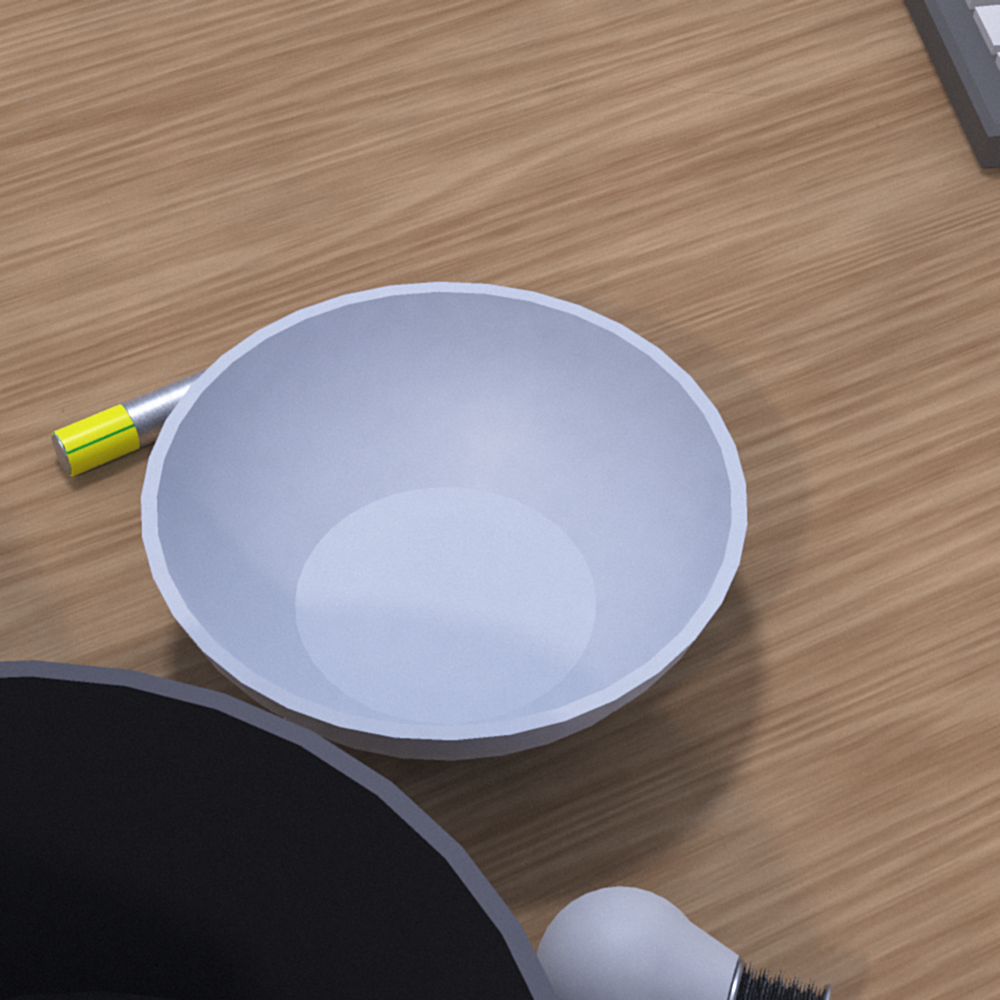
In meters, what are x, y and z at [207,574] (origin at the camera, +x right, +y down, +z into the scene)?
(-0.058, 0.015, 0.438)

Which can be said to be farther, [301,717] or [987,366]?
[987,366]

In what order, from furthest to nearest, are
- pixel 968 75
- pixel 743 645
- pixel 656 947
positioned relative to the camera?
pixel 968 75 > pixel 743 645 > pixel 656 947

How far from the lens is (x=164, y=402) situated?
18.99 inches

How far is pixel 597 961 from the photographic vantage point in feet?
1.225

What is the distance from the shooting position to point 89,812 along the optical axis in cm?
35.4

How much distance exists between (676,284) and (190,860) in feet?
0.716

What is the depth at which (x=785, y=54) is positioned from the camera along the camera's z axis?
1.908 ft

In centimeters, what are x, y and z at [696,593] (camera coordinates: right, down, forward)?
(3.8, 1.8, 42.8)

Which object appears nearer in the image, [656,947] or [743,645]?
[656,947]

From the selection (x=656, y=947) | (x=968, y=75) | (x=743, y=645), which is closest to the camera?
(x=656, y=947)

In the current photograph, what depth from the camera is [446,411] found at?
47.5cm

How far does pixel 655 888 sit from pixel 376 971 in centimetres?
8.0

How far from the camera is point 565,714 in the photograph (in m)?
0.395

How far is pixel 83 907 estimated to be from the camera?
37.5cm

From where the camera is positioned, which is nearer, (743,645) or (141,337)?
(743,645)

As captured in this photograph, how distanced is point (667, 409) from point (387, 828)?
158 millimetres

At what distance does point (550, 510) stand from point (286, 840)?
0.144 meters

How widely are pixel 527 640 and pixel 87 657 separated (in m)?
0.089

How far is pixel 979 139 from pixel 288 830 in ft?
0.962

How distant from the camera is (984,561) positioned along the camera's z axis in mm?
469

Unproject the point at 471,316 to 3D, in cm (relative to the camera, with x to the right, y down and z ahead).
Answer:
(-0.6, -3.9, 46.8)

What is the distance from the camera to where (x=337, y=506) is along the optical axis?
0.469m
